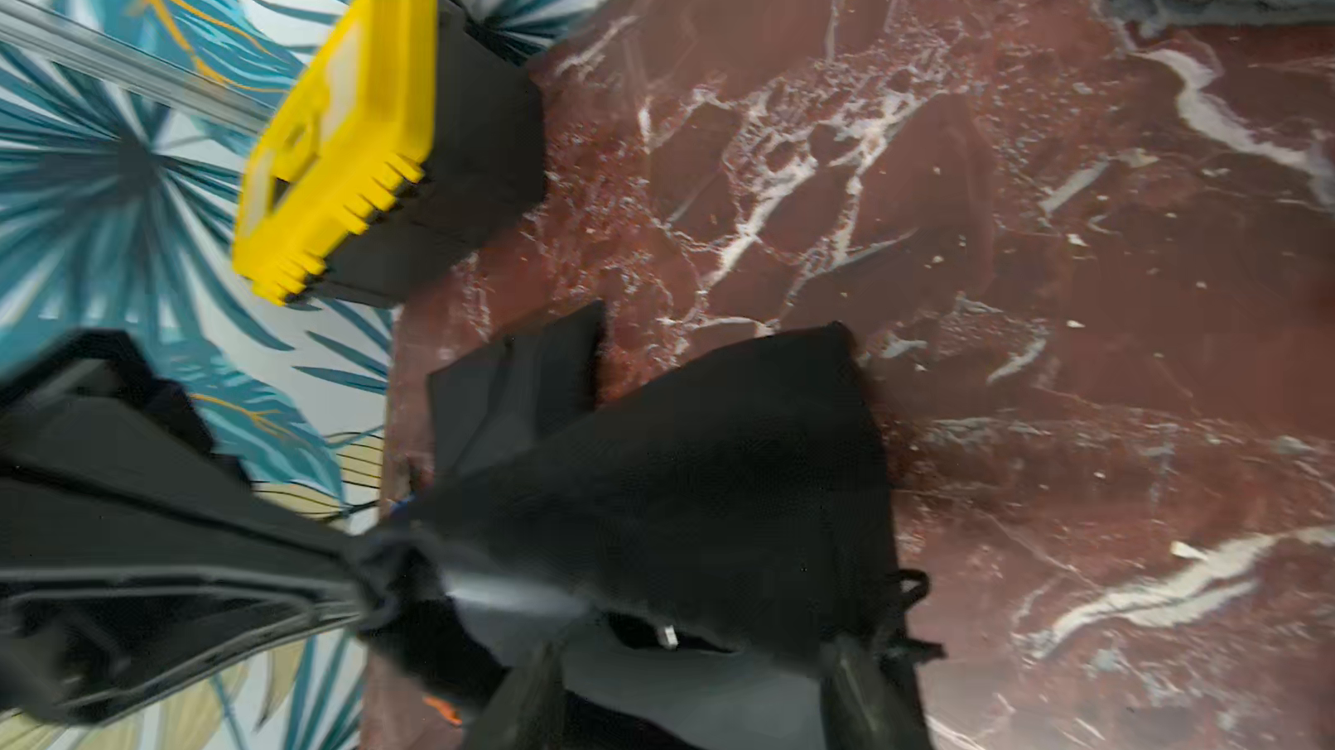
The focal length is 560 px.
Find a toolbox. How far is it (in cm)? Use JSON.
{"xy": [399, 151], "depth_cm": 45.5}
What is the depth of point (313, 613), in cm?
13.4
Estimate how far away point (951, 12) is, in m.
0.34
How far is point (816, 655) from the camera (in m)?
0.14
